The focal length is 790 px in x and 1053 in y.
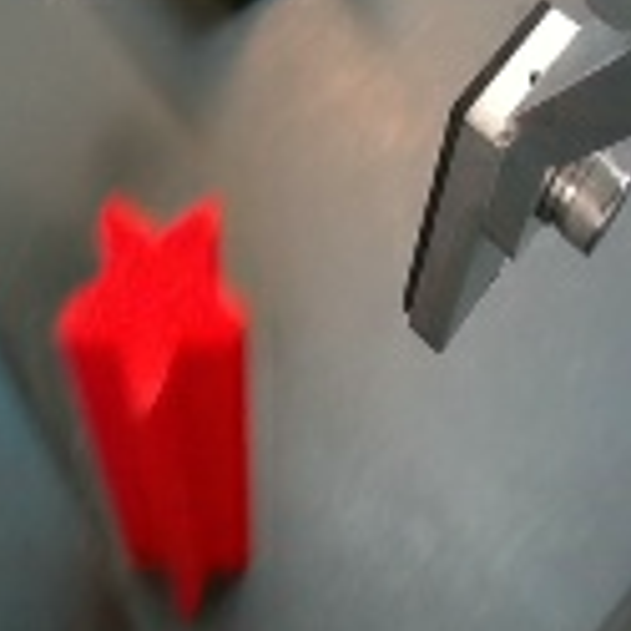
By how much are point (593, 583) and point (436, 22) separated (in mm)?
169

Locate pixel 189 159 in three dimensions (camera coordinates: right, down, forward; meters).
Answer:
(-0.047, -0.043, 0.284)

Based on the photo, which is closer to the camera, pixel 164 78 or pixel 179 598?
pixel 179 598

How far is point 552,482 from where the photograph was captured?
24.5cm

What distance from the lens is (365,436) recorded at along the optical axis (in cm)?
24.6

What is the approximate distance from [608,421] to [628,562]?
3.3 centimetres

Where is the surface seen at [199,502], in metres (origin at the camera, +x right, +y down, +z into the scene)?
(-0.028, 0.033, 0.185)

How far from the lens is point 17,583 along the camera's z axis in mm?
192

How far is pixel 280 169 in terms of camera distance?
0.935 ft

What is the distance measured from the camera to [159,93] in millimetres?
296

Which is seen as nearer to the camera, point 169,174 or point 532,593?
point 532,593

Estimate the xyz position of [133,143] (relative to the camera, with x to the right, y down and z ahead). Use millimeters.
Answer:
(-68, -48, 286)

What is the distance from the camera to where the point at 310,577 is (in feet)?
0.750

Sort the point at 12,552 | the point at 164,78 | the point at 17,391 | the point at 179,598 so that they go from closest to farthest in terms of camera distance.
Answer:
the point at 12,552, the point at 179,598, the point at 17,391, the point at 164,78

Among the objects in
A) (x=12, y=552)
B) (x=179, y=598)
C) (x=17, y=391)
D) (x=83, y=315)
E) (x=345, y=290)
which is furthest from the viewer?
(x=345, y=290)

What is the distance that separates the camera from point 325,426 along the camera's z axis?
0.811ft

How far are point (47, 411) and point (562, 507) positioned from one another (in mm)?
157

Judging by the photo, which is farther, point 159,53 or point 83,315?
point 159,53

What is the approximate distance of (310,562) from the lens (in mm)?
230

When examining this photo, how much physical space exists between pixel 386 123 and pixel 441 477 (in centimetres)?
10.4

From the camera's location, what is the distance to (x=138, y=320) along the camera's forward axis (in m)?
0.139

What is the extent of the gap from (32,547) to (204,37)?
171 millimetres
